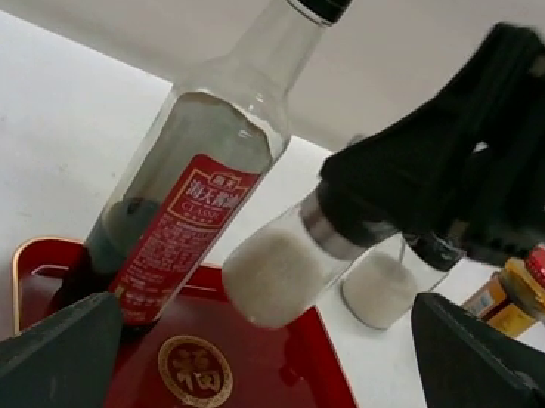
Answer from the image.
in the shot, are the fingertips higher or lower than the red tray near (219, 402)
In the shot, the fingertips appear higher than the red tray near (219, 402).

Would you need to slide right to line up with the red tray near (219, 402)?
Nope.

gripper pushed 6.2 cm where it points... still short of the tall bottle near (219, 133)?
Yep.

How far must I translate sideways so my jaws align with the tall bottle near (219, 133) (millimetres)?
Around 24 mm to the left.

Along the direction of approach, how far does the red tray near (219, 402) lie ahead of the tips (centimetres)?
7.5 cm.

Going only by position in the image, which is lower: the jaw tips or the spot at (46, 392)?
The spot at (46, 392) is lower in the image.

